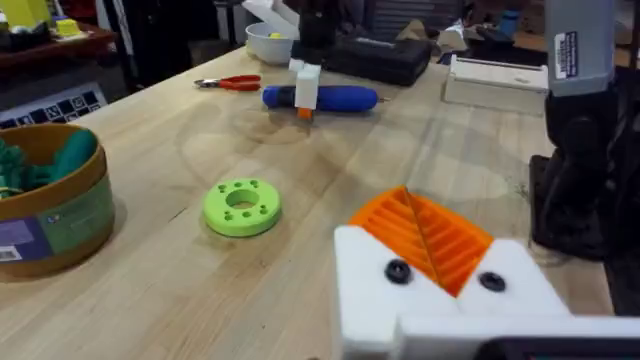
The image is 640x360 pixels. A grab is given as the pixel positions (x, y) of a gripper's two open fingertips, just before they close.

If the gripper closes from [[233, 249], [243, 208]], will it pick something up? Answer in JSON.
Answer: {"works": true}

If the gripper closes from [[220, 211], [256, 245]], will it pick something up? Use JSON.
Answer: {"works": false, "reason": "finger_hits_object"}

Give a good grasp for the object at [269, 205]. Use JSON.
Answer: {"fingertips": [[228, 251], [245, 206]]}

